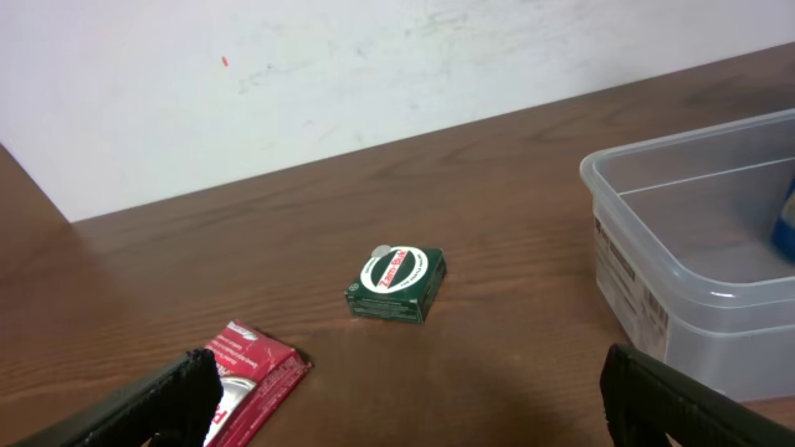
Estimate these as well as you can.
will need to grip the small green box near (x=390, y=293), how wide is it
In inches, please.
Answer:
2.5 inches.
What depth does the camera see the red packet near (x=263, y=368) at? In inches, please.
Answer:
10.6 inches.
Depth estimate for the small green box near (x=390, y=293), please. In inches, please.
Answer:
12.2 inches.
